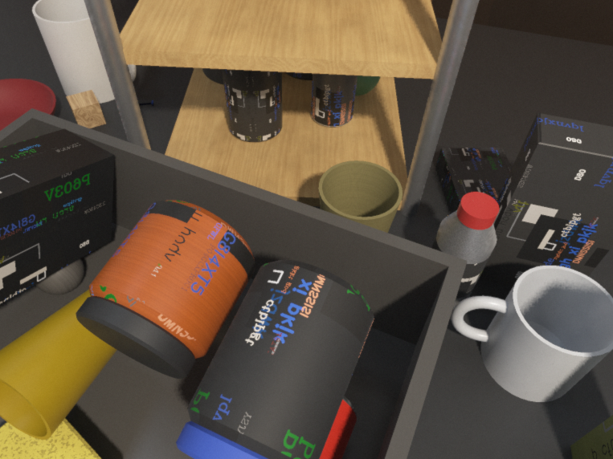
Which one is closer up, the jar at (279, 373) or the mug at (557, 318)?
jar
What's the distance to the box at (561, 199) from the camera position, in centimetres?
39
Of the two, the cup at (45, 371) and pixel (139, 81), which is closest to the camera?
cup at (45, 371)
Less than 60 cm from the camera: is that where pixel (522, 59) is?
No.
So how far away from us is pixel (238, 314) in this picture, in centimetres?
29
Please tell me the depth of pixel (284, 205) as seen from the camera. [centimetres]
38
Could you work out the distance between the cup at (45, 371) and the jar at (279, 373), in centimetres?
16
